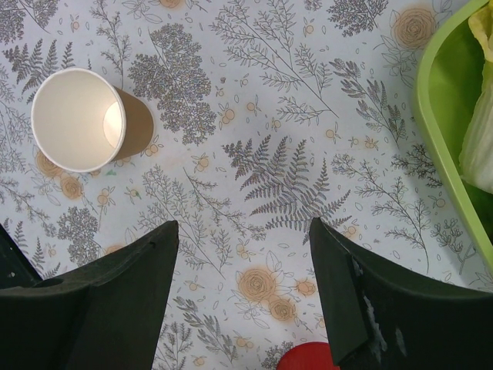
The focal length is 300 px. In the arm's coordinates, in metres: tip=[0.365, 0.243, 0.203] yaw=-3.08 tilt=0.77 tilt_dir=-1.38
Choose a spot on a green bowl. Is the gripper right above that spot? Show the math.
Green bowl: at (449, 79)
Spot straight below the gripper: (268, 187)
Error right in the picture ≈ 0.175 m
Error up in the picture ≈ 0.109 m
Picture right, in the arm's axes = (cos(yaw), sin(yaw)) = (cos(-3.08), sin(-3.08)) = (-0.998, -0.062)
Picture up, in the arm's axes = (-sin(yaw), cos(yaw)) = (0.062, -0.998)
Move = error right · picture right + error up · picture up = 0.175 · (-0.998, -0.062) + 0.109 · (0.062, -0.998) = (-0.168, -0.120) m
Goal = tip + move = (0.365, 0.243) + (-0.168, -0.120) = (0.197, 0.123) m
Length of the move = √((-0.168)² + (-0.120)²) = 0.206 m
Lined up (within 0.02 m)? 0.206 ≥ 0.02, so no
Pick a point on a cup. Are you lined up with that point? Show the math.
Cup: at (88, 123)
Spot straight below the gripper: (268, 187)
Error right in the picture ≈ -0.190 m
Error up in the picture ≈ 0.070 m
Picture right, in the arm's axes = (cos(yaw), sin(yaw)) = (cos(-3.08), sin(-3.08)) = (-0.998, -0.062)
Picture up, in the arm's axes = (-sin(yaw), cos(yaw)) = (0.062, -0.998)
Move = error right · picture right + error up · picture up = -0.190 · (-0.998, -0.062) + 0.070 · (0.062, -0.998) = (0.194, -0.058) m
Goal = tip + move = (0.365, 0.243) + (0.194, -0.058) = (0.559, 0.185) m
Length of the move = √(0.194² + (-0.058)²) = 0.202 m
Lined up (within 0.02 m)? 0.202 ≥ 0.02, so no
